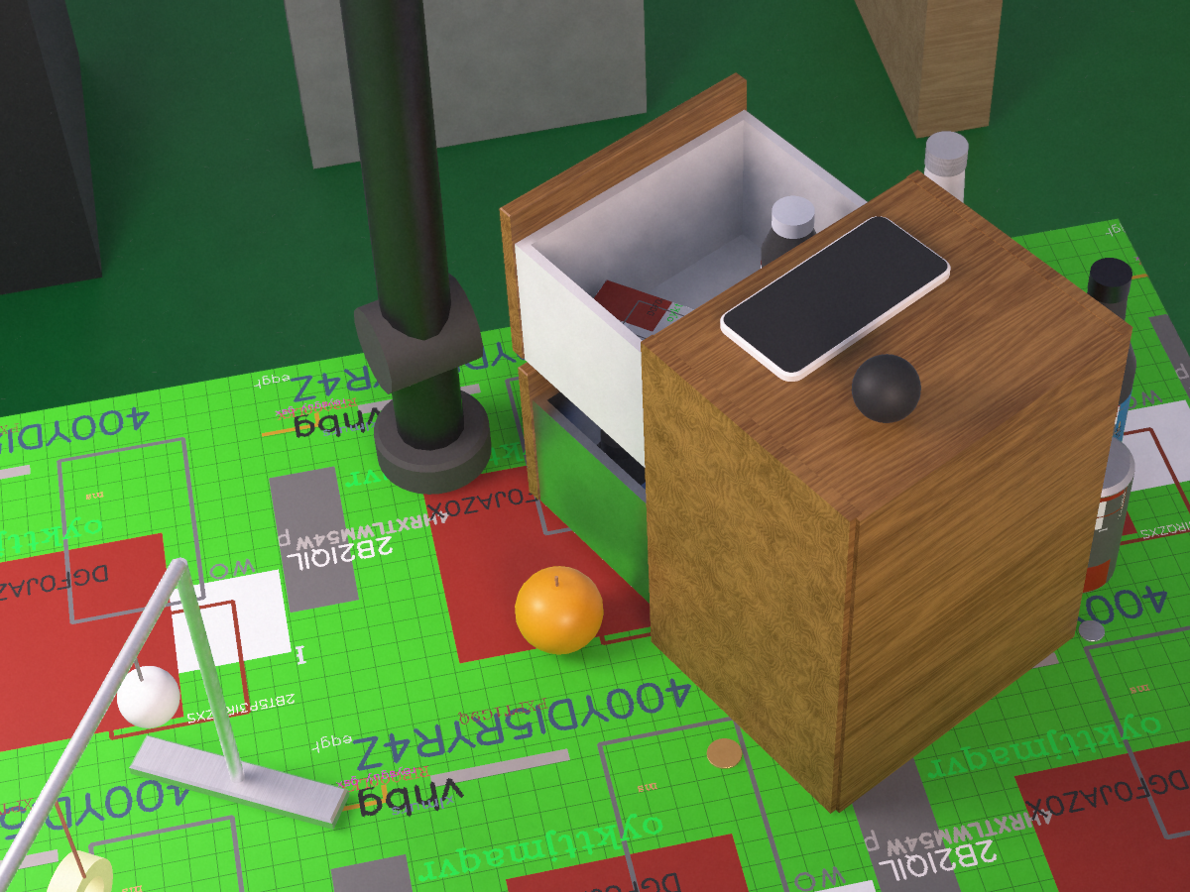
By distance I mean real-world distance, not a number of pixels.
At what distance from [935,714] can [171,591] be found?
55.4 cm

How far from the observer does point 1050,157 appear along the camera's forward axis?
10.871 feet

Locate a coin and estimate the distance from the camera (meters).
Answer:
(1091, 630), 1.800 meters

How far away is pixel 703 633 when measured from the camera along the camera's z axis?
5.657 feet

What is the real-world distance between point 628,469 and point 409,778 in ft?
0.93

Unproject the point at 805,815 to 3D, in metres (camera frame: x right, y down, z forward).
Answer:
(0.150, 0.262, 1.707)

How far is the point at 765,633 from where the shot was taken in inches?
64.55

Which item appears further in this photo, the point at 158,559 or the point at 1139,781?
the point at 158,559

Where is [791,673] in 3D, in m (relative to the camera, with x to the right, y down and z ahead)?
(0.134, 0.155, 1.638)

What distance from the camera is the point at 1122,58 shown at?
3.44 metres

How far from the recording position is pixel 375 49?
1.57 metres

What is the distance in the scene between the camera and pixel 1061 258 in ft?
6.76

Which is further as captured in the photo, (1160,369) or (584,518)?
(1160,369)

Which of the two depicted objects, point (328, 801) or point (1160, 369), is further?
point (1160, 369)

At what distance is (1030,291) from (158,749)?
0.71 metres

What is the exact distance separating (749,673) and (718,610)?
0.05m

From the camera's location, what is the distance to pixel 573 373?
171.7 centimetres

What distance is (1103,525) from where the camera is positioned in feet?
5.78
